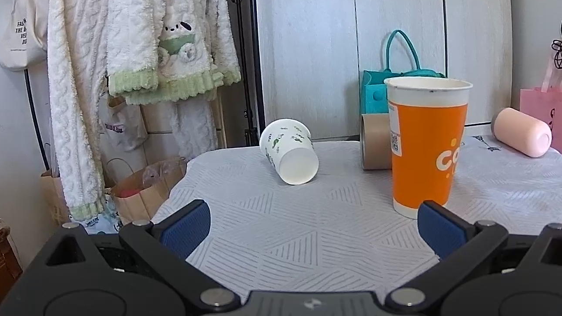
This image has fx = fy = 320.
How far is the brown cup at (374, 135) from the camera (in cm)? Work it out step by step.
Actual span ~ 7.4 cm
Edges: (373, 113), (377, 170)
Span in pixels = sqrt((377 - 373)**2 + (170 - 113)**2) = 57 px
Depth = focal length * actual span / span in pixels = 320 * 7.4 / 57 = 41.5 cm
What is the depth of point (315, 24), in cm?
107.3
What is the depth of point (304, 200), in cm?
36.1
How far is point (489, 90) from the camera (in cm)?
119.5
